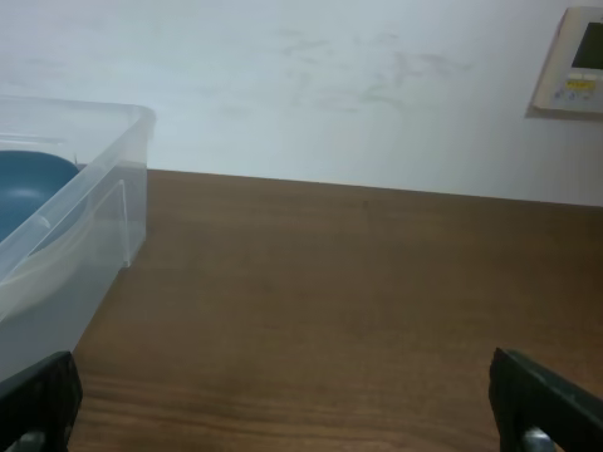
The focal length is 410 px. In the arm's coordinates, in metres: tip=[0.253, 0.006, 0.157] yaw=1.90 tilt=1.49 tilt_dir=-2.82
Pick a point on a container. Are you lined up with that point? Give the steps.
Container: at (9, 315)
Going straight down, the gripper lands: below the picture
Gap right in the picture ≈ -0.132 m
Gap up in the picture ≈ 0.091 m
Picture right, in the arm's axes = (cos(yaw), sin(yaw)) = (cos(1.90), sin(1.90)) = (-0.323, 0.946)
Picture up, in the arm's axes = (-sin(yaw), cos(yaw)) = (-0.946, -0.323)
Move = gap right · picture right + gap up · picture up = -0.132 · (-0.323, 0.946) + 0.091 · (-0.946, -0.323) = (-0.043, -0.154) m
Target = tip + move = (0.253, 0.006) + (-0.043, -0.154) = (0.210, -0.148) m
Length of the move = √((-0.043)² + (-0.154)²) = 0.160 m
Lined up (within 0.02 m)? 0.160 ≥ 0.02, so no
